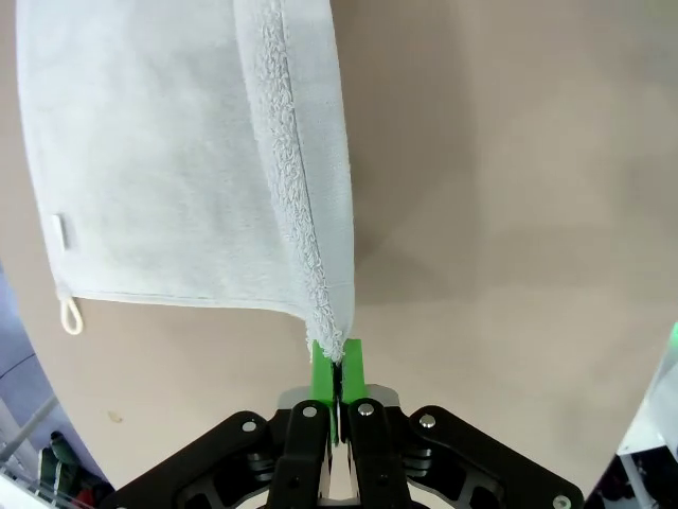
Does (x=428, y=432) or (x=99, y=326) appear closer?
(x=428, y=432)

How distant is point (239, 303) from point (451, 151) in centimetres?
16.1

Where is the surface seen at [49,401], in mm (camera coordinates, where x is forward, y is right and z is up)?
(1415, -1414, -684)

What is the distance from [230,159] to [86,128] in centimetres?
11.6

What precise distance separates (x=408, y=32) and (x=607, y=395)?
0.934 feet

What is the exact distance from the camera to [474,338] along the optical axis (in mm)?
230

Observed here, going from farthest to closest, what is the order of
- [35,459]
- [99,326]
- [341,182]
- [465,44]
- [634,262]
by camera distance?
[35,459] > [99,326] > [634,262] > [465,44] > [341,182]

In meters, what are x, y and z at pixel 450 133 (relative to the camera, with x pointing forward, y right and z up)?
(0.185, 0.058, 0.066)

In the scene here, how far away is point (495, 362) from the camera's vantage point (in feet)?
0.770

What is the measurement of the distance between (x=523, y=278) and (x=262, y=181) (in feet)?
0.533

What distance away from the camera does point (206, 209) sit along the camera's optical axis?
0.223 metres

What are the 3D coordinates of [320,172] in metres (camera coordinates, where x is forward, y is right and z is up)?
(0.129, -0.006, 0.030)

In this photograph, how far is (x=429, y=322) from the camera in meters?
0.231

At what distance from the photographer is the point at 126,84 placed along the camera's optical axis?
19.8 cm

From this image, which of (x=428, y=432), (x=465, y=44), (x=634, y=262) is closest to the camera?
(x=428, y=432)

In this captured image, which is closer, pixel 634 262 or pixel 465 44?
pixel 465 44

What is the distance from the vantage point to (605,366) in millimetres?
223

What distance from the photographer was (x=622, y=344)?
0.702 ft

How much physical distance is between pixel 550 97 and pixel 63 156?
1.045 feet

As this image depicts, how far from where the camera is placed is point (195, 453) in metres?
0.087

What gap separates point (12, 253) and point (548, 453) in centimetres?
52.1

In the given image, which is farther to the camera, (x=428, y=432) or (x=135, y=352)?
(x=135, y=352)

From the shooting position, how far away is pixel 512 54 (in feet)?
0.534
